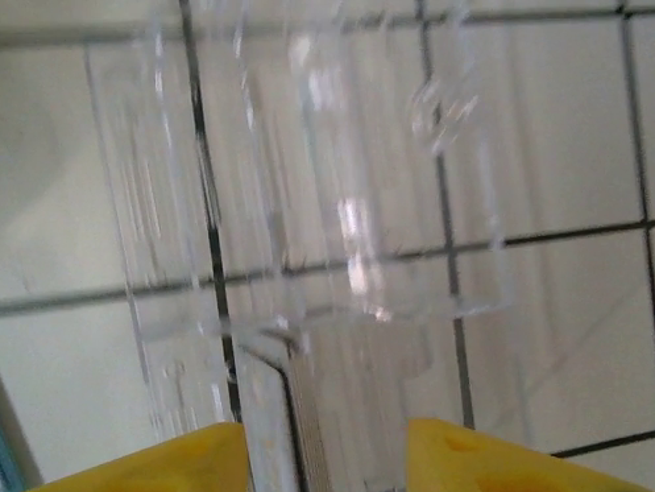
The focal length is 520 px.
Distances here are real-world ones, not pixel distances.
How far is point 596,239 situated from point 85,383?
228 mm

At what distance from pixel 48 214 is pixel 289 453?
129 millimetres

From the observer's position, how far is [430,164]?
22.5cm

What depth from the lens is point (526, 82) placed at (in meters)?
0.235

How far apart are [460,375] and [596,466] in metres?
0.082

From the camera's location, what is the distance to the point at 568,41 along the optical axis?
9.45 inches

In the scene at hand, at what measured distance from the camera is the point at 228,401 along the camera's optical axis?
205mm

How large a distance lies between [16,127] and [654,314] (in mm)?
287

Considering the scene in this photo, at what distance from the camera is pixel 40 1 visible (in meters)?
0.193

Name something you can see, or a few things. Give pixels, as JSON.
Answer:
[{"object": "clear rectangular plastic tray", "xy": [327, 198]}]

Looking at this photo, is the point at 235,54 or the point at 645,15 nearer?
the point at 235,54

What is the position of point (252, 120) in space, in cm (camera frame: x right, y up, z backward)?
(-3.0, 5.0, -20.9)

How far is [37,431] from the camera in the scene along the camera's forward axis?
0.190 meters

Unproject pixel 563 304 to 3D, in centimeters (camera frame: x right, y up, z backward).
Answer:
(10.7, -2.6, -23.7)

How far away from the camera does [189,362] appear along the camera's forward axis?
0.662 ft

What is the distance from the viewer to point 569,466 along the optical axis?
71 millimetres

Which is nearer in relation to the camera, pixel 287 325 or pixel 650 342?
pixel 287 325
